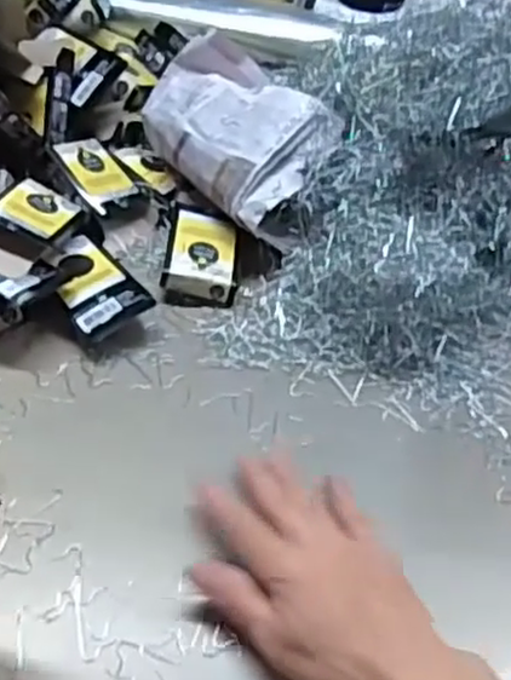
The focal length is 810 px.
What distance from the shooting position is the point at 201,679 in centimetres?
40.4

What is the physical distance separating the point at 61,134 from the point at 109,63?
7.1 centimetres

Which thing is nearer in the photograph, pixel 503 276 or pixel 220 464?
pixel 220 464

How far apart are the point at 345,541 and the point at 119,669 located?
134 mm

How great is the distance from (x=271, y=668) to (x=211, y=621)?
0.138 feet

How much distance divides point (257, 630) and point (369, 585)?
61 mm

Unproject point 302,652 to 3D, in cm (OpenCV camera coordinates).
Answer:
(2.2, 14.9, 38.5)

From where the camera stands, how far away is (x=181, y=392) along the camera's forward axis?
0.536m

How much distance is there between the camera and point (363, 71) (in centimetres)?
62.5

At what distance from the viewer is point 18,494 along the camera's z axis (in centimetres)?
47.1

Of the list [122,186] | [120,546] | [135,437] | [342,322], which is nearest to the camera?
[120,546]

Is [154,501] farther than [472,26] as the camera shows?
No

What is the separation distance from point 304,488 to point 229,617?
0.289ft

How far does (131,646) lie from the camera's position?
415mm

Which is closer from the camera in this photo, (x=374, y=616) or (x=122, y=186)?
(x=374, y=616)

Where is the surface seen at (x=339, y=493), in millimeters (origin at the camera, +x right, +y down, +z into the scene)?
(49, 90, 475)

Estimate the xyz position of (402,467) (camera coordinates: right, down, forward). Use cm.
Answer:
(9.1, 7.9, 50.2)

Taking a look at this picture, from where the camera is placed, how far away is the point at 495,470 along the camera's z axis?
0.503 metres

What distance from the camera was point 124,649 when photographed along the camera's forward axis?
1.359ft

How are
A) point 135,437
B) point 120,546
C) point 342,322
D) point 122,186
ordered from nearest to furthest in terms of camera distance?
point 120,546
point 135,437
point 342,322
point 122,186

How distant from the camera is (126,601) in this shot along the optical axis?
432 millimetres

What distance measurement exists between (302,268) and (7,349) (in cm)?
21.8

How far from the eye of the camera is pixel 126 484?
48.2 centimetres
